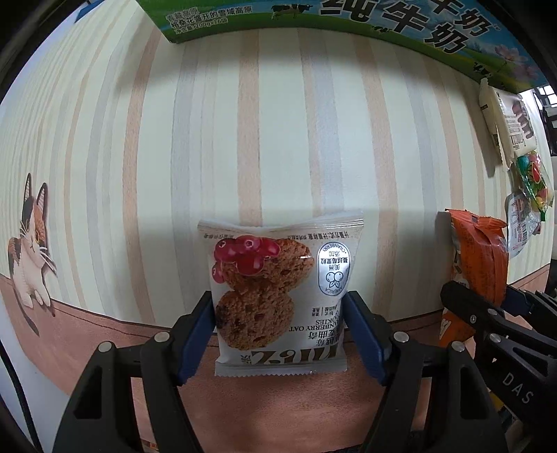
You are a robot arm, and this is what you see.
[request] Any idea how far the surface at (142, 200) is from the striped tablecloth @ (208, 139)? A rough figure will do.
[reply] 64 millimetres
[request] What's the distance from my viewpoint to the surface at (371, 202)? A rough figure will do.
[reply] 134 millimetres
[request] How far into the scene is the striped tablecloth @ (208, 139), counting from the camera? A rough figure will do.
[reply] 121 millimetres
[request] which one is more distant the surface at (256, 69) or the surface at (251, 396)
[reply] the surface at (251, 396)
